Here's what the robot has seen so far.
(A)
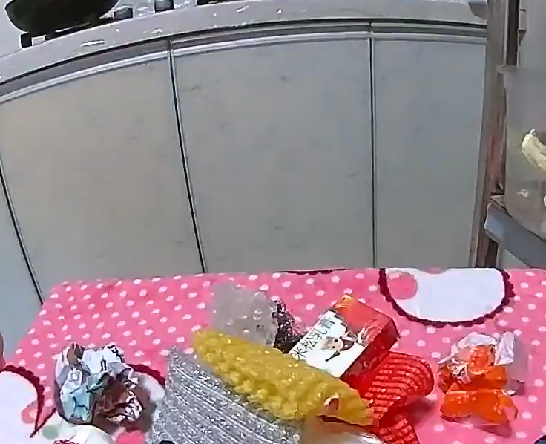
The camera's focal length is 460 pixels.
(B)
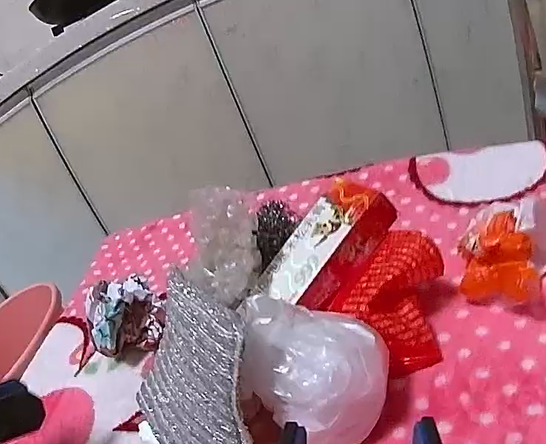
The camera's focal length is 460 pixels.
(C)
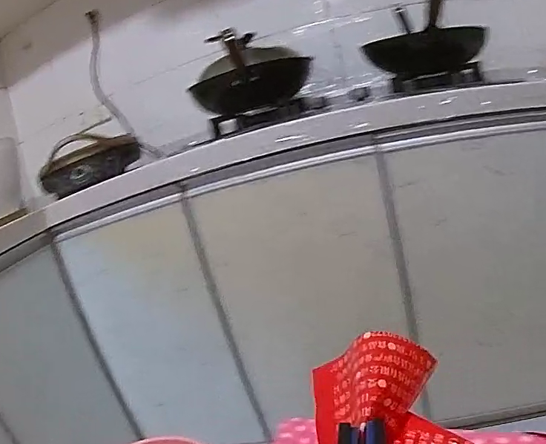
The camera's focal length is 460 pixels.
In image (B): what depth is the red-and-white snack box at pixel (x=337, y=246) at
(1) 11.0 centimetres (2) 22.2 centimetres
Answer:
(2)
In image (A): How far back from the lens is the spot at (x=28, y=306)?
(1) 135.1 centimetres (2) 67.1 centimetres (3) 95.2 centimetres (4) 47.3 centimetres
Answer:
(3)
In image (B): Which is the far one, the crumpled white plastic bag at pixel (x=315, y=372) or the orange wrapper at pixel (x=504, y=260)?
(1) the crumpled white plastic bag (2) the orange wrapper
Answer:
(2)
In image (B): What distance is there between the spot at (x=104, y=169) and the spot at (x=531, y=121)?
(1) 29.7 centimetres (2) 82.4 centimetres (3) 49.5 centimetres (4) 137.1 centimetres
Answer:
(2)
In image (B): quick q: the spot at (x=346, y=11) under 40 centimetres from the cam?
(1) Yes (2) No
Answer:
(2)
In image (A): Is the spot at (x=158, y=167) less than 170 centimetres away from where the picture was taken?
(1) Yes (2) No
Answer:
(1)
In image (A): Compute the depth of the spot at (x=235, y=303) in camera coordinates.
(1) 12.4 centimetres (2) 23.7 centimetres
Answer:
(2)
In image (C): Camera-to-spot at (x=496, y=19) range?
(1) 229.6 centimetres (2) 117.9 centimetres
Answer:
(2)
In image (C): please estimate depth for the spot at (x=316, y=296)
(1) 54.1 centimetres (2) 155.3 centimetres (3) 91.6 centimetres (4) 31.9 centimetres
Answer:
(3)
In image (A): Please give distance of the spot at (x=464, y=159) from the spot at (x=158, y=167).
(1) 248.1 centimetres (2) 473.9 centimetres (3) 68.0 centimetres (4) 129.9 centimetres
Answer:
(3)
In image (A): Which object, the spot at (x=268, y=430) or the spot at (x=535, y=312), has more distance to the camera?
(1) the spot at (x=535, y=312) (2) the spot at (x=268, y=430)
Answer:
(1)
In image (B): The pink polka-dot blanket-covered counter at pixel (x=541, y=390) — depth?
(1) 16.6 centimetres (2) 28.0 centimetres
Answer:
(1)
